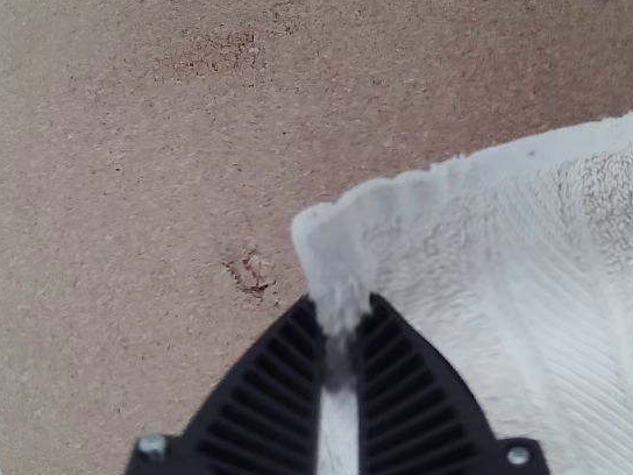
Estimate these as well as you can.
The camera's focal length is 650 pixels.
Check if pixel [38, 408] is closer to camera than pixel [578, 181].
No.

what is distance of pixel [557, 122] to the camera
17.9 centimetres.

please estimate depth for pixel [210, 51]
19.8 centimetres.

